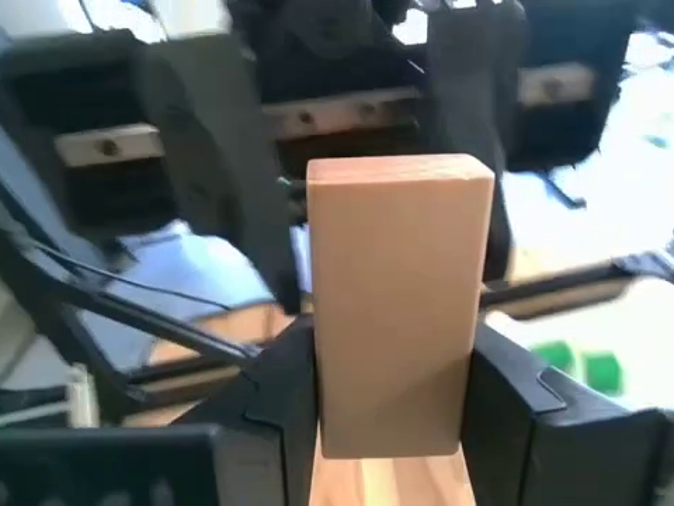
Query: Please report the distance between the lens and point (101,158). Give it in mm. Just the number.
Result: 141
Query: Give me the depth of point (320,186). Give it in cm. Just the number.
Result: 7
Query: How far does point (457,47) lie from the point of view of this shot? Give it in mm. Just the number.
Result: 121
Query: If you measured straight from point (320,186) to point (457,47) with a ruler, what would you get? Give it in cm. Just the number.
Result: 7
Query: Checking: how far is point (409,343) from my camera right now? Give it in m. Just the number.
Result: 0.08
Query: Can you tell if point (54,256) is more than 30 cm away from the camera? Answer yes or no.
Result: yes
